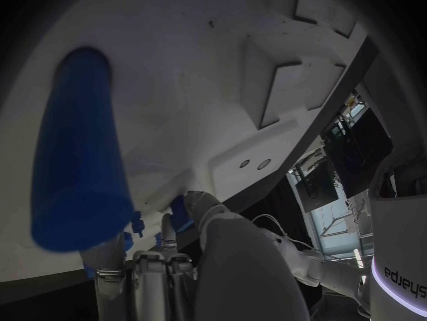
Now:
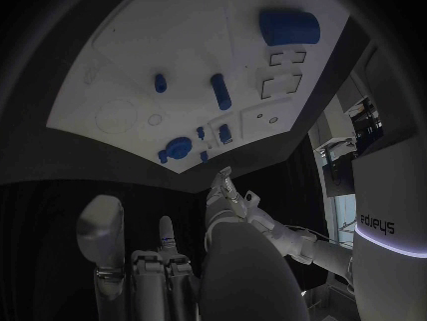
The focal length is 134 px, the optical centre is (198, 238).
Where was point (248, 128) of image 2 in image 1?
[224, 186]
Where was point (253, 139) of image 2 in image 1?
[231, 195]
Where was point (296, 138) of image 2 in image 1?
[281, 174]
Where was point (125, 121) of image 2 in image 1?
out of view
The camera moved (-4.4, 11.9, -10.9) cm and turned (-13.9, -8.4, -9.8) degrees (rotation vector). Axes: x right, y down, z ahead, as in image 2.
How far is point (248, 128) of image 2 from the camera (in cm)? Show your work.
Same point in image 1: (224, 186)
Lens distortion: too large to triangulate
Depth by eye ≈ 26.6 cm
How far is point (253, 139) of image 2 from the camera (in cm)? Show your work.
Same point in image 1: (231, 195)
Lens distortion: too large to triangulate
Depth by eye ≈ 32.8 cm
